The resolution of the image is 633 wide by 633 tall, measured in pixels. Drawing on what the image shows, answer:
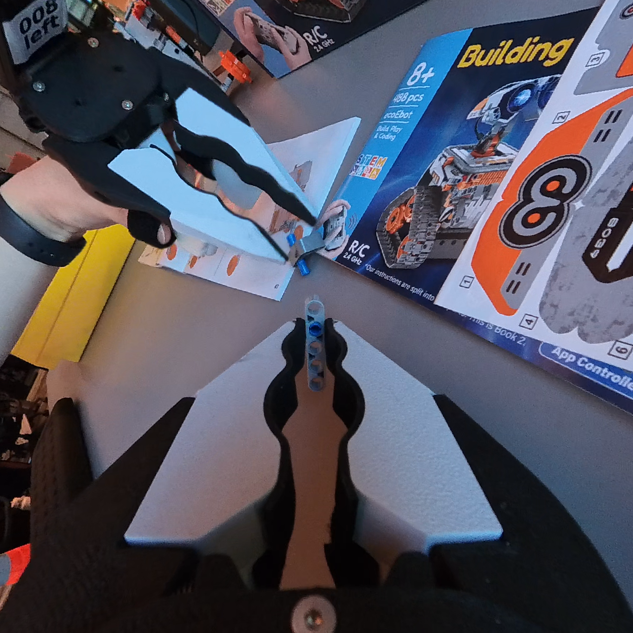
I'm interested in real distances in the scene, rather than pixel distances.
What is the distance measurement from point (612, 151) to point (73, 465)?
46.1cm

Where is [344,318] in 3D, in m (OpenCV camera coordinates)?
(0.014, 0.003, 0.188)

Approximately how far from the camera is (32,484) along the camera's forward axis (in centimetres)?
42.4

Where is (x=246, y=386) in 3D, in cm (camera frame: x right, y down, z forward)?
(-1.8, 1.9, 9.8)

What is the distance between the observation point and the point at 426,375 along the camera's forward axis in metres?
0.142

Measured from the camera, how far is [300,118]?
319 millimetres

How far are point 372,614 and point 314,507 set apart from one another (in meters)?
0.115

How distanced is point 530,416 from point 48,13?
273 millimetres

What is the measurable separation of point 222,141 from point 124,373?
28.3 centimetres

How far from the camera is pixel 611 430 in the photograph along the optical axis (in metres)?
0.095

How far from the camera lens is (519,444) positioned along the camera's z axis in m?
0.109

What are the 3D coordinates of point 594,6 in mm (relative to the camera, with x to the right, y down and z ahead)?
(103, -112, 153)

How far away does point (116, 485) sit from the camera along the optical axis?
7.0 cm

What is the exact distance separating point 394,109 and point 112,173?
15.2 cm

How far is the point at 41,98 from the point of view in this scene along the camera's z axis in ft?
0.687

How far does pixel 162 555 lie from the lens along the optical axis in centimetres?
5.8

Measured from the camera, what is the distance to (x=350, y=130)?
0.252 meters

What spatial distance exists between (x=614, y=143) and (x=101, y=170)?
22.2cm
